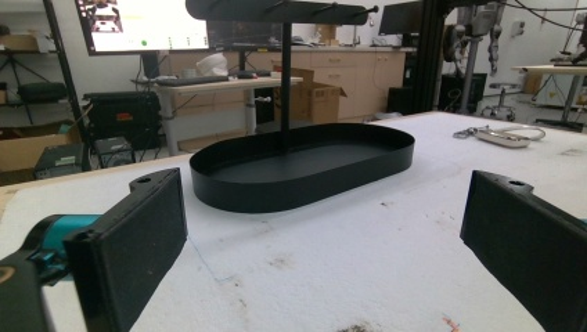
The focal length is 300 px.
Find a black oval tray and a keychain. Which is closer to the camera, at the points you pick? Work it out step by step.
Black oval tray: pixel (255, 176), depth: about 35.5 cm
Keychain: pixel (497, 136), depth: about 48.6 cm
Depths: 35.5 < 48.6
Answer: black oval tray
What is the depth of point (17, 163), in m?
1.870
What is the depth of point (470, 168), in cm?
37.7
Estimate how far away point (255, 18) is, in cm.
33.1
